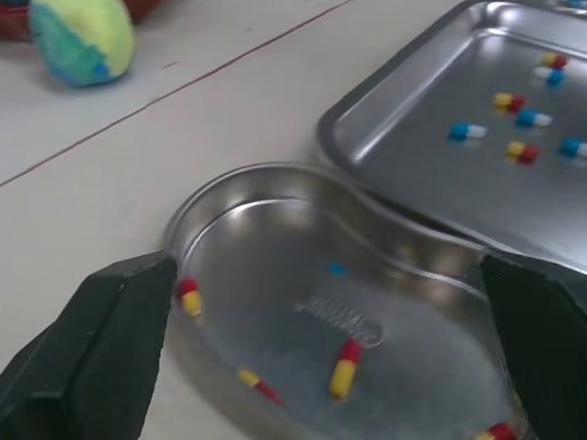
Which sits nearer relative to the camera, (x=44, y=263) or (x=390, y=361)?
(x=390, y=361)

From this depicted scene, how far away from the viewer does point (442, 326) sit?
0.633ft

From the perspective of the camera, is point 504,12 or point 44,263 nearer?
point 44,263

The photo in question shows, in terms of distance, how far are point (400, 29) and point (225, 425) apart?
0.36 meters

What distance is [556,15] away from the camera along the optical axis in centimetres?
38.9

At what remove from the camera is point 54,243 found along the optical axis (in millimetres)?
219

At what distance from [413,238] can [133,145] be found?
17.9cm

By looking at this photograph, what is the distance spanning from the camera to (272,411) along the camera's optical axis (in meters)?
0.15

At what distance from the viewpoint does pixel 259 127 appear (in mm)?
289

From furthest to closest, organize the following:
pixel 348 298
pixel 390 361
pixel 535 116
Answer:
pixel 535 116 > pixel 348 298 > pixel 390 361

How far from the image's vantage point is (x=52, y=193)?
0.24 meters

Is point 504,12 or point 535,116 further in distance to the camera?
point 504,12

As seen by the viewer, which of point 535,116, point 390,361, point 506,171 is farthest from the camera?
point 535,116

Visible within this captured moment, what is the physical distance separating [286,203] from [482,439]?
0.14 meters

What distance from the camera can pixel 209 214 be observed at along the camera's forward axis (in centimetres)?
22.4

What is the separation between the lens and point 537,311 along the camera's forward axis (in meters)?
0.08

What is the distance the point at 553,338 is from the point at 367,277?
13.9cm

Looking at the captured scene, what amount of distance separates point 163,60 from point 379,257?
0.810ft

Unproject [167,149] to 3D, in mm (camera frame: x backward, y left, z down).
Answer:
(-272, 77, -43)

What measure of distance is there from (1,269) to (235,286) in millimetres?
112

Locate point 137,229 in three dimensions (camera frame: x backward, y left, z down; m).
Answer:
(-0.225, 0.080, 0.005)

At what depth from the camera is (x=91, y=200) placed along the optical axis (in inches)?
9.47

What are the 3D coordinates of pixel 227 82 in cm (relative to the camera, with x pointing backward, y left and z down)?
(-33.0, 4.9, -10.2)
